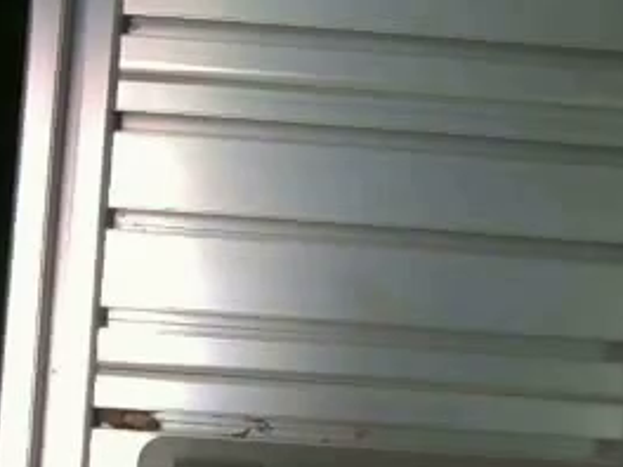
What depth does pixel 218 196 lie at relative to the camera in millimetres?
378

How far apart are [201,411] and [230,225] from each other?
0.248 ft

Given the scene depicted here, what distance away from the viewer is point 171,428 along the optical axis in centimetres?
36.4

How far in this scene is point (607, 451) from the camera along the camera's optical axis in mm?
374

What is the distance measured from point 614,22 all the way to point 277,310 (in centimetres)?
18.3

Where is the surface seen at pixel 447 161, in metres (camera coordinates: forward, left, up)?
(0.388, -0.054, 0.028)

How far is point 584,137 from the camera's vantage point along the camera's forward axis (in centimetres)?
39.4

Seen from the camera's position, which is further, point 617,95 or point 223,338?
point 617,95

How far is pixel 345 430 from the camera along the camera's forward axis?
1.207 feet

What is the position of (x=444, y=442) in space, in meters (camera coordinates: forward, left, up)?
(0.370, -0.053, -0.084)

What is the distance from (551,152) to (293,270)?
0.116 m

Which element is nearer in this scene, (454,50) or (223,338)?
(223,338)

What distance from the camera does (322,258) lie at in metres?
0.378

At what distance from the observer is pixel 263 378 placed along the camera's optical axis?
0.369 meters

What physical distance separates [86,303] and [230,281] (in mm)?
58

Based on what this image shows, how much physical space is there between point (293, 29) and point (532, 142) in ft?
0.352

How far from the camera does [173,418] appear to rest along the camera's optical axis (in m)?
0.366

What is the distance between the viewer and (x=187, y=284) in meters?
0.372

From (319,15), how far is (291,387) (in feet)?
0.499

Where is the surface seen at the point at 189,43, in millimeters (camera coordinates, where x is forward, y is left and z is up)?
(388, 50, 76)

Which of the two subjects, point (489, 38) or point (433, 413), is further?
point (489, 38)
